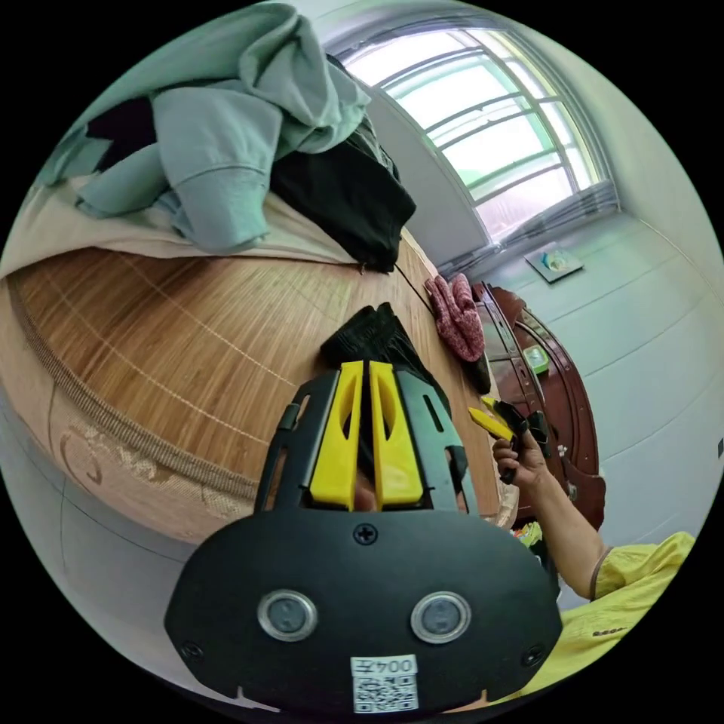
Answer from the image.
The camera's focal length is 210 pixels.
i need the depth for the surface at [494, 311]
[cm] 161.4 cm.
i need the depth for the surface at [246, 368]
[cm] 18.4 cm.
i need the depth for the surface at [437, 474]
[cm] 6.5 cm.
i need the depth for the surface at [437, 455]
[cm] 7.1 cm.
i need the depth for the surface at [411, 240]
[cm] 134.6 cm.
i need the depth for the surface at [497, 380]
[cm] 121.8 cm.
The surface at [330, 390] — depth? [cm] 9.8 cm.
